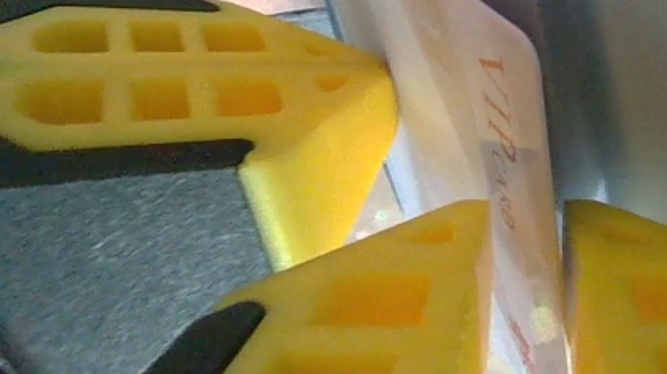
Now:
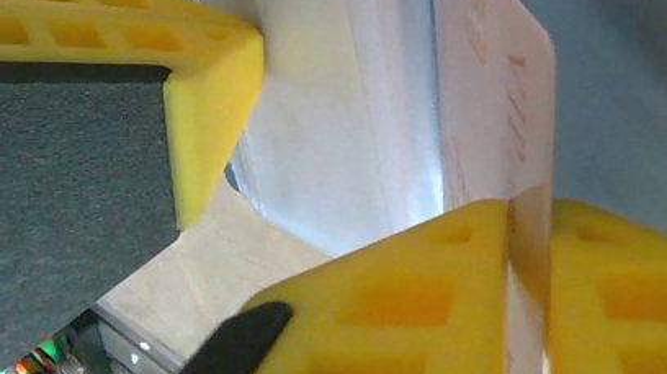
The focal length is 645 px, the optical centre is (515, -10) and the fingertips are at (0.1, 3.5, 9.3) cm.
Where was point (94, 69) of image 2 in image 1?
[160, 152]
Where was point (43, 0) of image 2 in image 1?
[142, 52]
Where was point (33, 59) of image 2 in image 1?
[93, 144]
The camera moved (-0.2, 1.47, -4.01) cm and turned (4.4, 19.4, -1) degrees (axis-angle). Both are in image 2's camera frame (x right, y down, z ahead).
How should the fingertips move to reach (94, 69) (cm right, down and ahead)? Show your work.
Same point in image 1: (160, 152)
Lens distortion: small
Corrected for the turn = (160, 152) rotated by (-4.4, -19.4, 1) degrees = (-230, 257)
Disparity in x = -230 - 94 = -324 px
Pixels from centre = -230 - 515 = -745 px
Depth = (focal length * move right - pixels from centre * move ahead) / disparity = (645 * (-0.2) - (-745) * (-4.01)) / (-324) = (-129 - 2987.45) / (-324) = -3116.45 / (-324) = 9.6 cm
Right of the camera = (x - centre x) * depth / focal length = (94 - 515) * 9.6 / 645 = -6.3 cm
Down from the camera = (y - centre y) * depth / focal length = (69 - (-10)) * 9.6 / 645 = 1.2 cm
From the fingertips = (right, down, depth) - fingertips = (-6.3, 1.2, 9.6) - (0.1, 3.5, 9.3) = (-6.4, -2.3, 0.3) cm
Would the fingertips close on that exact spot? no
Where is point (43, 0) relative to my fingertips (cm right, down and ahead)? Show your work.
Same point in image 1: (142, 52)
Lens distortion: small
Corrected for the turn = (142, 52) rotated by (-4.4, -19.4, 1) degrees = (-249, 121)
Disparity in x = -249 - 43 = -292 px
Pixels from centre = -249 - 515 = -764 px
Depth = (focal length * move right - pixels from centre * move ahead) / disparity = (645 * (-0.2) - (-764) * (-4.01)) / (-292) = (-129 - 3063.64) / (-292) = -3192.64 / (-292) = 10.9 cm
Right of the camera = (x - centre x) * depth / focal length = (43 - 515) * 10.9 / 645 = -8.0 cm
Down from the camera = (y - centre y) * depth / focal length = (0 - (-10)) * 10.9 / 645 = 0.2 cm
From the fingertips = (right, down, depth) - fingertips = (-8.0, 0.2, 10.9) - (0.1, 3.5, 9.3) = (-8.1, -3.3, 1.6) cm
Would the fingertips close on that exact spot? no
